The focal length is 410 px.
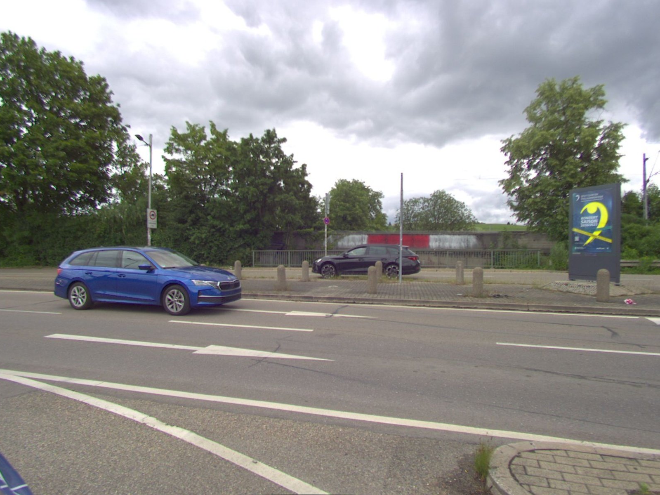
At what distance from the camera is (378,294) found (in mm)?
11157

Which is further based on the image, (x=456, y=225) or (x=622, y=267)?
(x=456, y=225)

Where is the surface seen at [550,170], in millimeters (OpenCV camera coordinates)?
(12225, -4164, 23468)

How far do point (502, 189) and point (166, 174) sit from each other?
20.7m

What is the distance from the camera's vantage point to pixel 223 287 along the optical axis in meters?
9.23

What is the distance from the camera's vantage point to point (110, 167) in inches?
1109

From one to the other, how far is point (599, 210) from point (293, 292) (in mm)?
8843

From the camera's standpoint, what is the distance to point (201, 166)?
90.3ft

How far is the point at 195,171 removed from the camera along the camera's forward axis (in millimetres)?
26364

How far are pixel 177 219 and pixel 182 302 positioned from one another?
19208 mm

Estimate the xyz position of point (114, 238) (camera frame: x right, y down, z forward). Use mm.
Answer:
(-14510, -583, 27103)

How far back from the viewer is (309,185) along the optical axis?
101ft

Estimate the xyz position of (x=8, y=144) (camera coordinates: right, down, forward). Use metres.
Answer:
(-20.94, -6.50, 25.84)

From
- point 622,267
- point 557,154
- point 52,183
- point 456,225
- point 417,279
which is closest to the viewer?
point 622,267

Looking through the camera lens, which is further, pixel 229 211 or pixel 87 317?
pixel 229 211

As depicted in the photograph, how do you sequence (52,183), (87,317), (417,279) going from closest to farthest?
1. (87,317)
2. (417,279)
3. (52,183)

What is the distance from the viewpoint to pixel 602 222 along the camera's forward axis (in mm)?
11741

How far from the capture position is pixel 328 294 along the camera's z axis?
36.5ft

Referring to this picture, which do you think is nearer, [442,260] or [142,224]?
[442,260]

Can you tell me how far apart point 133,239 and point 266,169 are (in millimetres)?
10256

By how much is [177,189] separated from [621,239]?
2334 cm

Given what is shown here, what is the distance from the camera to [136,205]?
2863 centimetres

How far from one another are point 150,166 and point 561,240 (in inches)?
993
